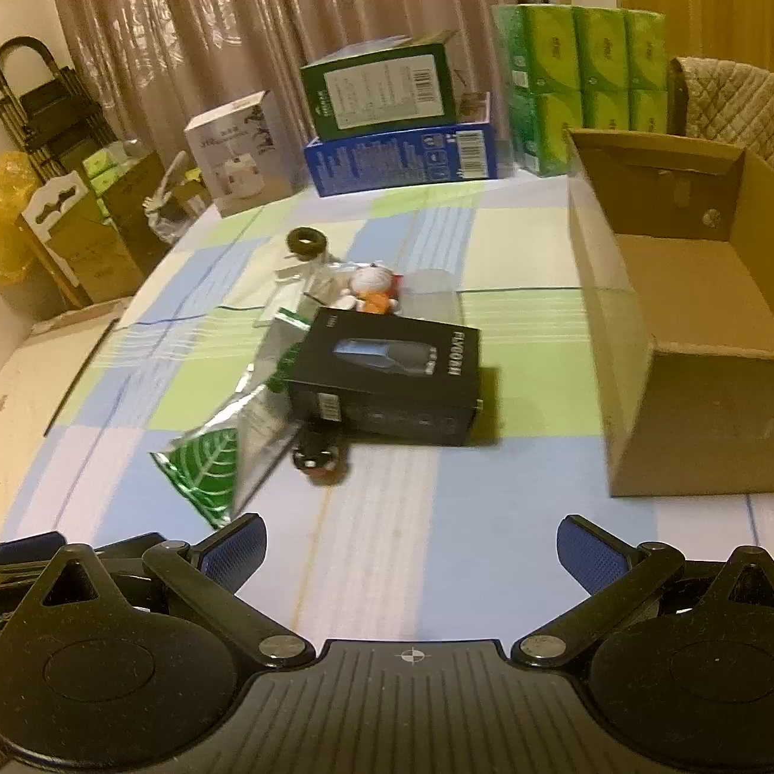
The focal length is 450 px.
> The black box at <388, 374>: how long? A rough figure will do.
122 millimeters
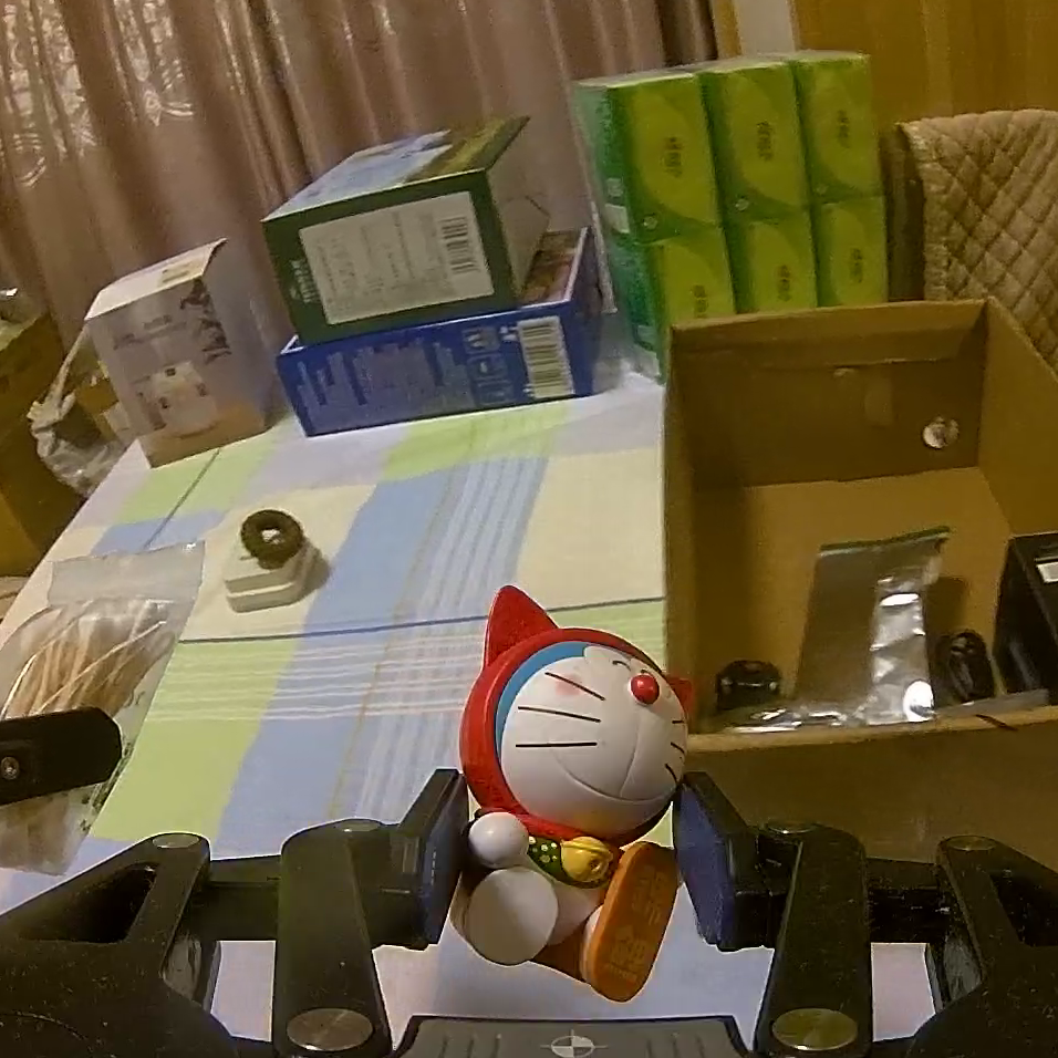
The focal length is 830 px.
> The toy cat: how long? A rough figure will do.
57 millimeters
